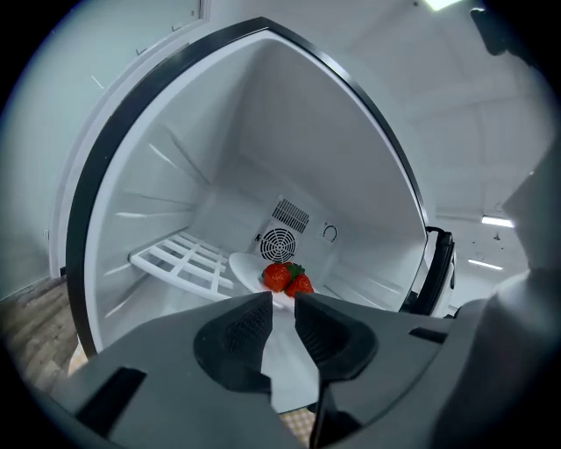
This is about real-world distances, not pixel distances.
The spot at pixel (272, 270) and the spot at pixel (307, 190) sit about 0.185 metres from each other.
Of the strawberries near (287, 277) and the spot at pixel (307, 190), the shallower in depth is the strawberries near (287, 277).
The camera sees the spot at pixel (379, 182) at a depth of 0.143 metres.
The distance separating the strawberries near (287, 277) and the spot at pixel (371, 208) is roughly 0.182 metres.
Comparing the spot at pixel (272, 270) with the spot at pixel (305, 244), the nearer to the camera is the spot at pixel (272, 270).
